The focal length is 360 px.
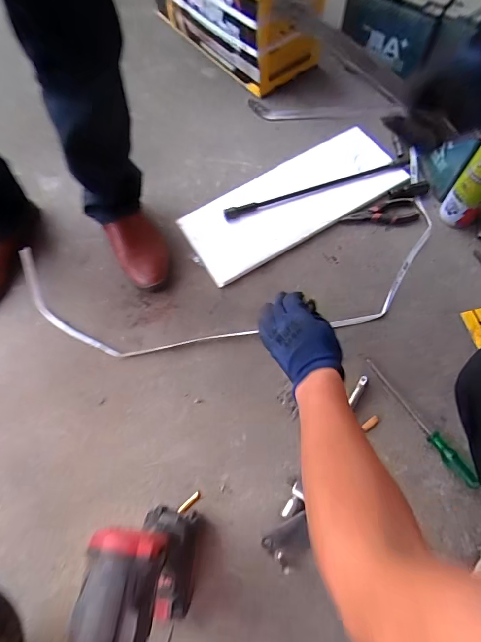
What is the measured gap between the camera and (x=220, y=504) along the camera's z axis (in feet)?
1.74

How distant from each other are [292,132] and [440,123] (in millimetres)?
359

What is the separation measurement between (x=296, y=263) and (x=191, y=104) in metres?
0.41

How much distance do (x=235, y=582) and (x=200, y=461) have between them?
162mm

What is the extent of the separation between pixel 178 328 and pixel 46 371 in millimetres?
234

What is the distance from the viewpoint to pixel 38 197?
2.443 ft

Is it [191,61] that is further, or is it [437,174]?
[191,61]

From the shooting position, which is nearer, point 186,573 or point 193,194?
point 186,573

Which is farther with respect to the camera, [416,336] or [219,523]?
[416,336]

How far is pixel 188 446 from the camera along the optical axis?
556 mm

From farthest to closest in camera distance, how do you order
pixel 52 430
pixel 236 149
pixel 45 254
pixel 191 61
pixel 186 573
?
pixel 191 61, pixel 236 149, pixel 45 254, pixel 52 430, pixel 186 573

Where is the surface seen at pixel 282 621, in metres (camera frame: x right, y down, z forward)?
(0.054, 0.392, 0.472)

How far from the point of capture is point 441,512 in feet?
1.67

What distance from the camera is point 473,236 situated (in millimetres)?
647

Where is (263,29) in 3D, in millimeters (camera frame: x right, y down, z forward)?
(42, -526, 654)

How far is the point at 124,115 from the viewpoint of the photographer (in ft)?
1.88

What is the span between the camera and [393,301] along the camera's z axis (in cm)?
62.7

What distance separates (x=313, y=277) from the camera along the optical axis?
2.153 ft

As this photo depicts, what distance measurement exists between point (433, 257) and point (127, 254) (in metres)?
0.55

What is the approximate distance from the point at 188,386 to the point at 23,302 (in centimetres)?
34.3

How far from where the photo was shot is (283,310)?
49.4 cm

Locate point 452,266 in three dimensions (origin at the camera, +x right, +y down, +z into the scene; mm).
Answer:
(370, -95, 633)

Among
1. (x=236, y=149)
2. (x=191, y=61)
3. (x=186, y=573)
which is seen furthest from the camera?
(x=191, y=61)
